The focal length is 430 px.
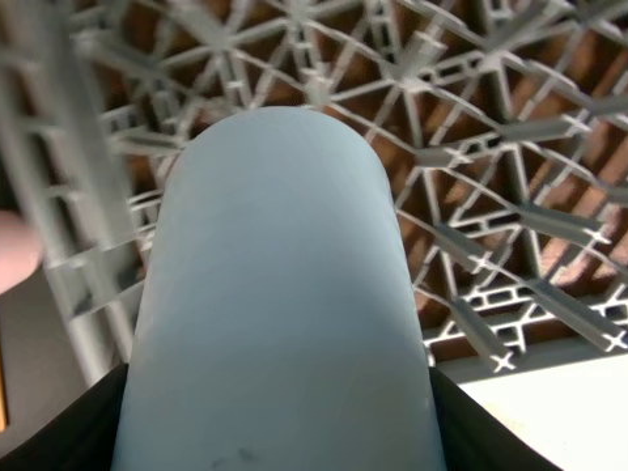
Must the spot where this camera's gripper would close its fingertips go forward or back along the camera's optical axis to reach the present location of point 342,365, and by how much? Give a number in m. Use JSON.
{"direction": "back", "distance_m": 0.027}

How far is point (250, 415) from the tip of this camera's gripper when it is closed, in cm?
3.4

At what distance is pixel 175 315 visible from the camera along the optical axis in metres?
0.074

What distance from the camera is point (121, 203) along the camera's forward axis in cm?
28.2

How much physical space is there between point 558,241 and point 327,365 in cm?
27.6

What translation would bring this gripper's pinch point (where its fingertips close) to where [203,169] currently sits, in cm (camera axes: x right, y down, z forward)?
(-1.6, -5.0, 0.1)

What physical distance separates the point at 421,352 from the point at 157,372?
49 millimetres

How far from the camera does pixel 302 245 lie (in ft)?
0.260

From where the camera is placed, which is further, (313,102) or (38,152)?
(313,102)

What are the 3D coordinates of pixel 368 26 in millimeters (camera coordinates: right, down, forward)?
(33, -131, 269)

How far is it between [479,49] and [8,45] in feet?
0.902

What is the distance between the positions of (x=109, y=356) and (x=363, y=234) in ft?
0.709

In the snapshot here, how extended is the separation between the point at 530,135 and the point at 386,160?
8.8cm

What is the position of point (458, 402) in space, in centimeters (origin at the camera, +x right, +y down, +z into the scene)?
(2.5, 2.9, 7.5)

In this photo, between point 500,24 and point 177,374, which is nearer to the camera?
point 177,374

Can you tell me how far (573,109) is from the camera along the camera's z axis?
277mm

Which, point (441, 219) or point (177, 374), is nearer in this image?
point (177, 374)

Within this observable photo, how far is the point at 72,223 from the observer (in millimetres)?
244

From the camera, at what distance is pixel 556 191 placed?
0.935 feet

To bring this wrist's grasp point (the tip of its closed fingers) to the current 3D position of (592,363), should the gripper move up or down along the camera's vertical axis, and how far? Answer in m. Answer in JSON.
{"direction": "down", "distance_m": 0.047}

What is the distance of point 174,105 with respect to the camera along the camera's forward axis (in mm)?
281

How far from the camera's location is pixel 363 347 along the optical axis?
7.1cm

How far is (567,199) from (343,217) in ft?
0.832

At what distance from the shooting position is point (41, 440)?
5.8cm

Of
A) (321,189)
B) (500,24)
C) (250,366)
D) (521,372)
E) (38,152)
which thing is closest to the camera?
(250,366)

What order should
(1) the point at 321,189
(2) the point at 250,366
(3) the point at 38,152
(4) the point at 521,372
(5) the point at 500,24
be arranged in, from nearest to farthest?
(2) the point at 250,366 < (1) the point at 321,189 < (3) the point at 38,152 < (5) the point at 500,24 < (4) the point at 521,372

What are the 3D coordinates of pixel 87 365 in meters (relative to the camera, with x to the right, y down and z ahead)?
(-0.127, 0.073, 0.226)
